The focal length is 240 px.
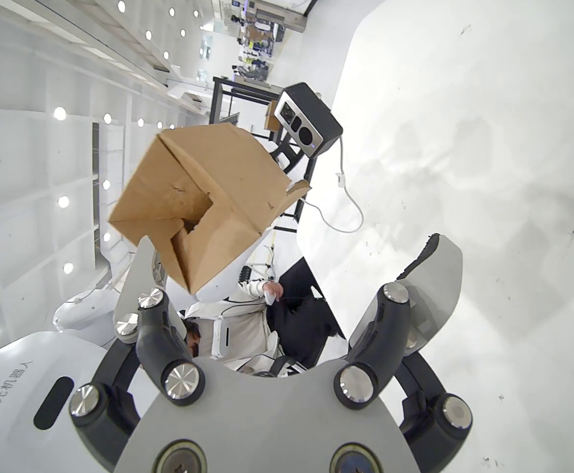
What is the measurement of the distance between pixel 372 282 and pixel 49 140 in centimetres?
459.8

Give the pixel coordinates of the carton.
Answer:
(195, 201)

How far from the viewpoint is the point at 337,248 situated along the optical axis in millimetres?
504

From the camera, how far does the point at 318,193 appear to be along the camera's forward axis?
2.120 feet

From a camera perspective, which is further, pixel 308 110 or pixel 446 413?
pixel 308 110

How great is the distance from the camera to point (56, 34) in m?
2.582

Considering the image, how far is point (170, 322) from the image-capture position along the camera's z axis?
0.082 metres

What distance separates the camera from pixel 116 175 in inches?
166.88

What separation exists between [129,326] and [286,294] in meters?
0.993

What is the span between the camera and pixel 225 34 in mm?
4642

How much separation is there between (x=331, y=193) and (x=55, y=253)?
4627 mm

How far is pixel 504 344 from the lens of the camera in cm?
18.6

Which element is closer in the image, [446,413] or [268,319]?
[446,413]

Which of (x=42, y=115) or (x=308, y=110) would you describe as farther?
(x=42, y=115)

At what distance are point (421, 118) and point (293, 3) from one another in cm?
446.6

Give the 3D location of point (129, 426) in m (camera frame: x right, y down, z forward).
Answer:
(-0.045, 0.055, 0.064)

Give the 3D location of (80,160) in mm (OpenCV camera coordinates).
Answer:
(-3382, -1220, 3505)

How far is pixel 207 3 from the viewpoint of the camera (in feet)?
14.012
